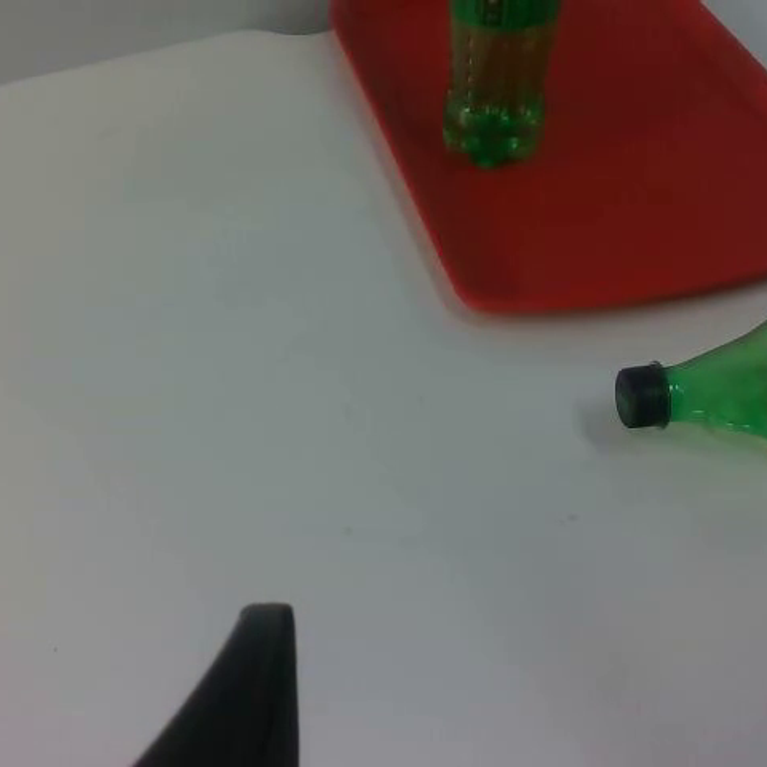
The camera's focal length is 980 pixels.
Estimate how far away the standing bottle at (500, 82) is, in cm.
58.4
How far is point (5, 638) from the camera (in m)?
0.435
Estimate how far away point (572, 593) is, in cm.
43.3
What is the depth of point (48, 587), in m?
0.450
